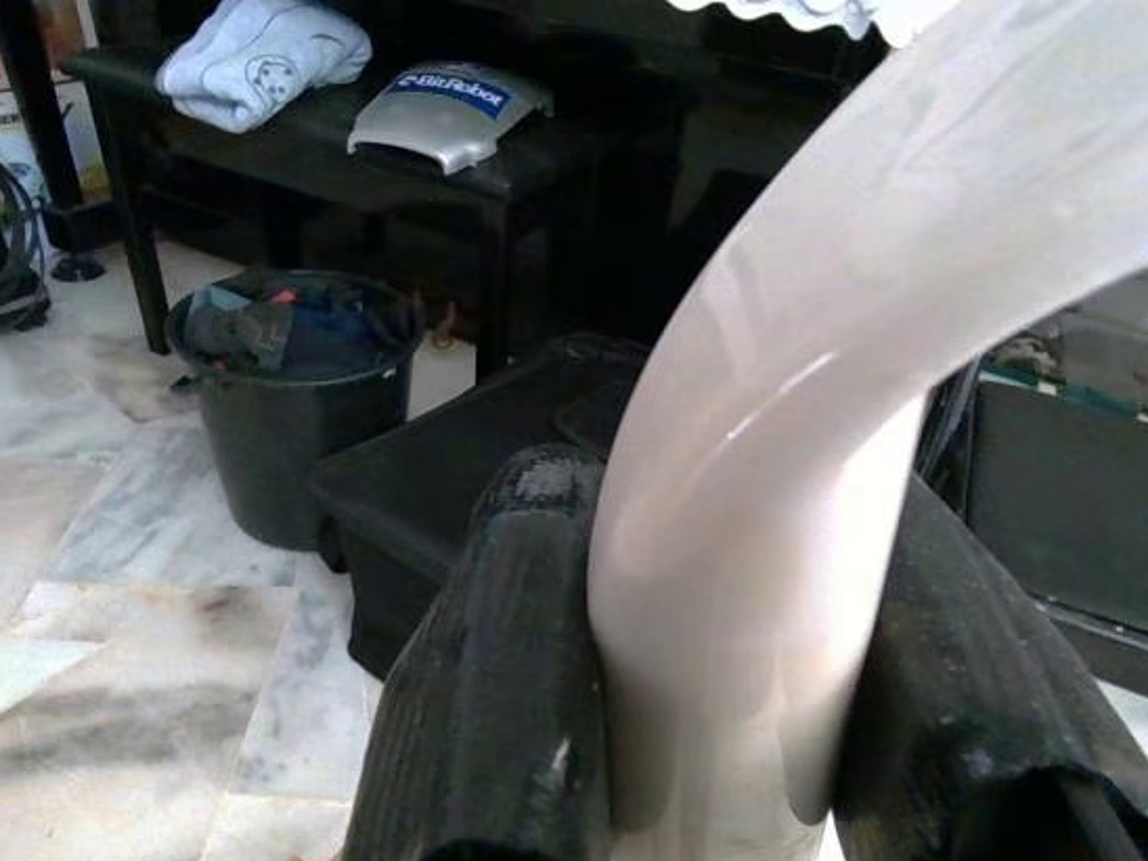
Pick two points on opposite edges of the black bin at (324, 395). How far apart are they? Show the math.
Physical span ≈ 24.5 cm
Edge pixels: (208, 437), (409, 365)
Span in pixels = √((409 − 208)² + (437 − 365)²) = 214 px
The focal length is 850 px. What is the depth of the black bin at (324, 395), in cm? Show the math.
Distance = focal length × physical span / span in pixels = 850 × 24.5 / 214 = 97.3 cm
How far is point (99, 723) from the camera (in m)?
0.83
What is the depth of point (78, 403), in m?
1.21
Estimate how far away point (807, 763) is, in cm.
6.6
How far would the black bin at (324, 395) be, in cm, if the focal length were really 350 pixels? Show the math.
Distance = focal length × physical span / span in pixels = 350 × 24.5 / 214 = 40.1 cm
